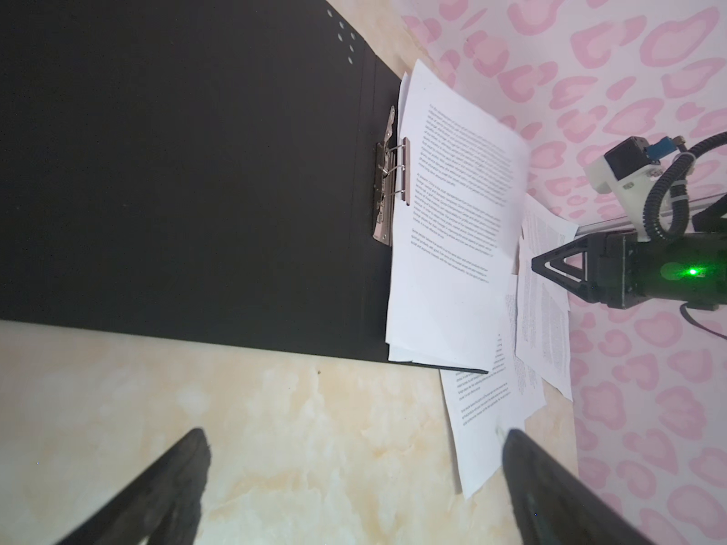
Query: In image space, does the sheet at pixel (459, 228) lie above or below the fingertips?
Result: above
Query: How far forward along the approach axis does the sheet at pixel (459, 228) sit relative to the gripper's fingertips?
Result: 29.9 centimeters
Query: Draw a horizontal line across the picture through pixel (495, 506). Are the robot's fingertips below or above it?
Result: above
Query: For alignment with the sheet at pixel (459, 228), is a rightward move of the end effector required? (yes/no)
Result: yes
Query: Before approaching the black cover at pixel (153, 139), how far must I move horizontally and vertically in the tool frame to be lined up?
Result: left by 10.9 centimeters and up by 7.4 centimeters
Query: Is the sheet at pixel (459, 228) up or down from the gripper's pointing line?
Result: down
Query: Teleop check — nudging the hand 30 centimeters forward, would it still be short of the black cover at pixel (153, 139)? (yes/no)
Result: no
